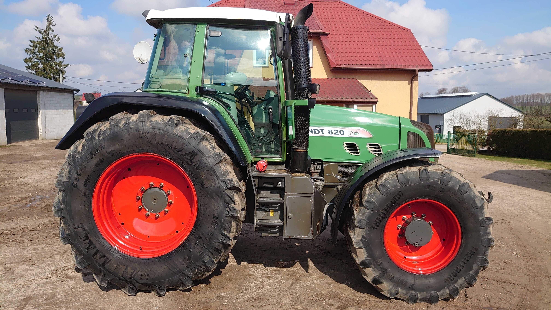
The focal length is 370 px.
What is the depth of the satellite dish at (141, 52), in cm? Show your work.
Endpoints: (142, 41), (142, 63)
True size ≈ 25.5 cm
Size in pixels = 63 − 41 = 22 px
Depth = focal length × true size / size in pixels = 370 × 25.5 / 22 = 428.9 cm
